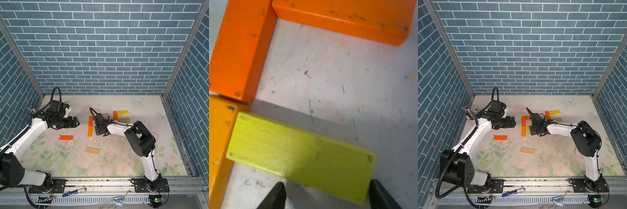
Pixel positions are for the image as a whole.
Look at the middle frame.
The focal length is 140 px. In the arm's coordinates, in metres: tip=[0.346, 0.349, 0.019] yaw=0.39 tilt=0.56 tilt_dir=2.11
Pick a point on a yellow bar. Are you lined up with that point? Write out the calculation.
Yellow bar: pixel (300, 155)
Where the gripper would land: (324, 187)
Error right in the image ≈ -0.013 m
Error up in the image ≈ 0.021 m
Image right, in the arm's axes = (cos(yaw), sin(yaw)) = (cos(0.39), sin(0.39)) = (0.925, 0.380)
Image up, in the arm's axes = (-sin(yaw), cos(yaw)) = (-0.380, 0.925)
Move = error right × image right + error up × image up = -0.013 × (0.925, 0.380) + 0.021 × (-0.380, 0.925) = (-0.020, 0.014) m
Target = tip + move = (0.346, 0.349) + (-0.020, 0.014) = (0.326, 0.363) m
Distance to move = √((-0.020)² + 0.014²) = 0.024 m
Lined up (within 0.02 m)? 0.024 ≥ 0.02, so no
